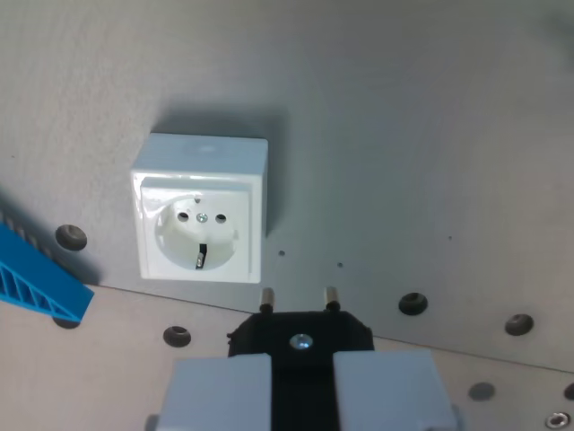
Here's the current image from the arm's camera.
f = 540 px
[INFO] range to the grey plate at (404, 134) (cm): 28.7
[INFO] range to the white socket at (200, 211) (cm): 27.2
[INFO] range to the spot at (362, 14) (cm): 25.9
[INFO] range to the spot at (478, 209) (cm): 30.8
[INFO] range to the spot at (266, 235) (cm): 31.6
